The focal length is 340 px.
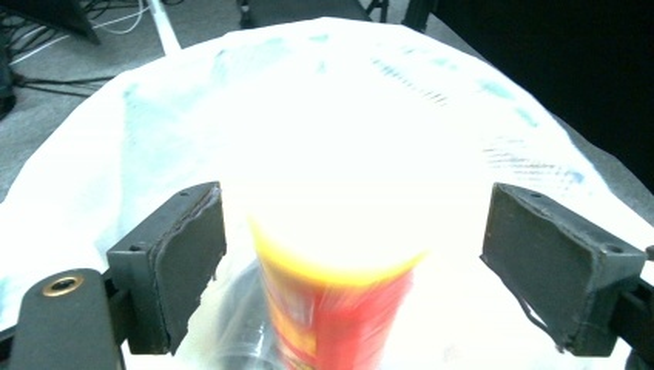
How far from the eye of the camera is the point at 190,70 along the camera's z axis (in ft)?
0.54

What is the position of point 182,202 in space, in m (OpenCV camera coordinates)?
(-0.037, 0.005, 0.087)

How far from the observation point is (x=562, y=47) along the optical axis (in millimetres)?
801

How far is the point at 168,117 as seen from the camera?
0.17 metres

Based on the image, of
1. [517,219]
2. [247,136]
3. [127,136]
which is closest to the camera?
[517,219]

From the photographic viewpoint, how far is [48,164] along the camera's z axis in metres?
0.12

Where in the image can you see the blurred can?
(338, 307)

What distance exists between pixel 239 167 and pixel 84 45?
178.3 cm

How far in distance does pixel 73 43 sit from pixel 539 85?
6.139 ft

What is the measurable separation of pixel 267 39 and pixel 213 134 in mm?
64

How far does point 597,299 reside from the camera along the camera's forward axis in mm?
67

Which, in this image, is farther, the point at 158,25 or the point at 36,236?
the point at 158,25

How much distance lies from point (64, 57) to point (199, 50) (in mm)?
1765

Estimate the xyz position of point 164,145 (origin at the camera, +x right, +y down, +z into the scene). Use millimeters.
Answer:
(-86, -21, 177)

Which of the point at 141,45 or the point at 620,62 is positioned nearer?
the point at 620,62

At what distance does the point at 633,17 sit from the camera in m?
0.68

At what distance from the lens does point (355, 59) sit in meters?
0.19

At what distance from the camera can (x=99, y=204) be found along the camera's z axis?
0.14m
